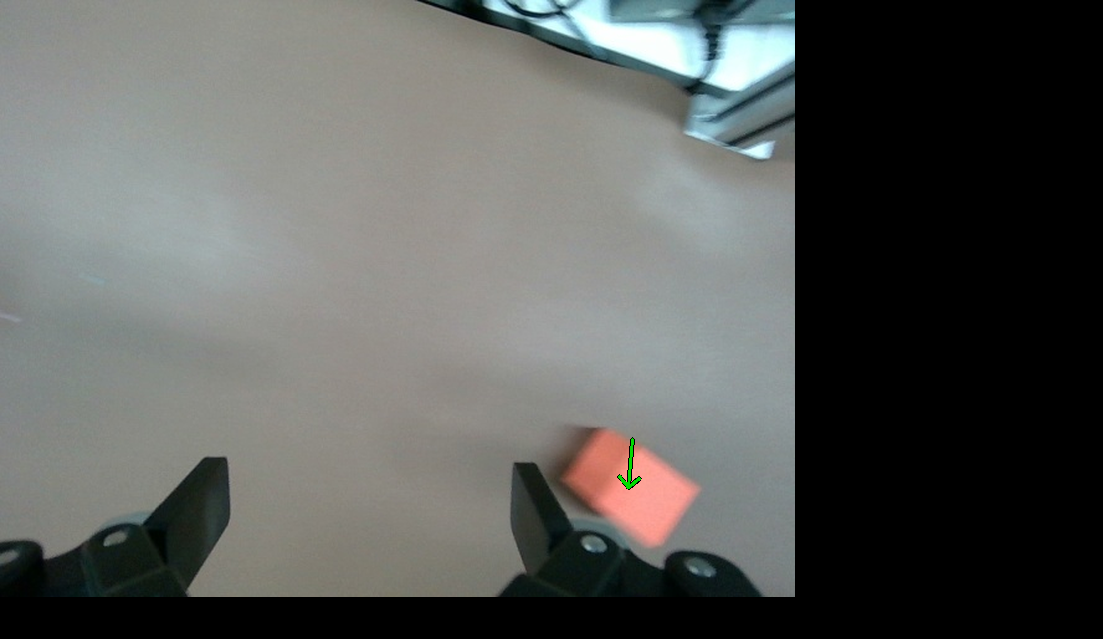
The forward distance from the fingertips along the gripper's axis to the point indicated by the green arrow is 216 millimeters.
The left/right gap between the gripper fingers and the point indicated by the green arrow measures 195 millimeters to the right.
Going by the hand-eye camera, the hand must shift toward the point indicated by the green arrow down.
